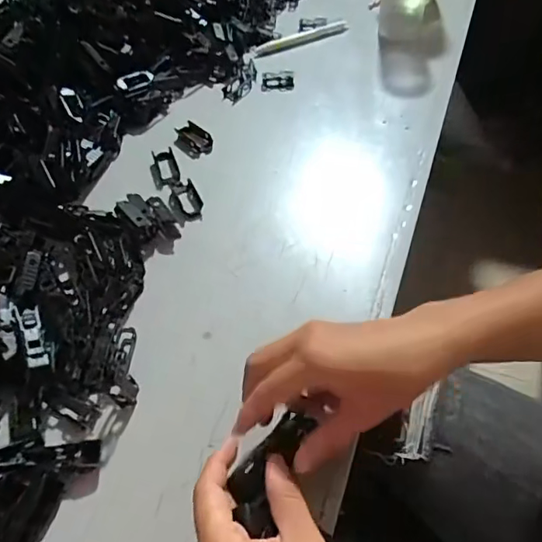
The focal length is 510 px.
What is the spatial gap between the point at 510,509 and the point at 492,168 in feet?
3.275

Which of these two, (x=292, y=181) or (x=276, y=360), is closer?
(x=276, y=360)

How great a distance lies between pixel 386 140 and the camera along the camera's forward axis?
0.569 metres

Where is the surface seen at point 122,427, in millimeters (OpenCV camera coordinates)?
(-108, 113, 377)

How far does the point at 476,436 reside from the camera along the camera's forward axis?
46.3cm

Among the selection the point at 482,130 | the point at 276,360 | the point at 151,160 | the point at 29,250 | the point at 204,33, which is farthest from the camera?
the point at 482,130

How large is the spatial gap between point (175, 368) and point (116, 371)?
4.5 centimetres

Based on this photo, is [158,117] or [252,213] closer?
[252,213]

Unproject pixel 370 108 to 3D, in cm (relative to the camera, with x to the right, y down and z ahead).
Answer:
(12.1, -19.7, 60.9)

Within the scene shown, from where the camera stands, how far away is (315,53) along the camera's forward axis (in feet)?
2.211

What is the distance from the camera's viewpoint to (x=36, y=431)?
0.366 m

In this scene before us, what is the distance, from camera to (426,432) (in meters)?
0.473

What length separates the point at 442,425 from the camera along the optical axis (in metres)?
0.470

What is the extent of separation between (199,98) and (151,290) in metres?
0.296

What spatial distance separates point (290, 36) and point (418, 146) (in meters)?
0.281

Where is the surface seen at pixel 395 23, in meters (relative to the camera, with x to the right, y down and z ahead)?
(0.176, -0.350, 0.705)

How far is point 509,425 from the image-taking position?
46.5 centimetres

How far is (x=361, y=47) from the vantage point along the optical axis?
0.698m

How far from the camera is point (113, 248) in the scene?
0.464 m

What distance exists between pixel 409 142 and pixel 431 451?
0.317 metres

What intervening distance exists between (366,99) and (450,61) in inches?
5.42

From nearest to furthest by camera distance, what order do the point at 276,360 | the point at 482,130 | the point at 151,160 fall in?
the point at 276,360 → the point at 151,160 → the point at 482,130

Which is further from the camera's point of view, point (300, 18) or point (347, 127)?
point (300, 18)
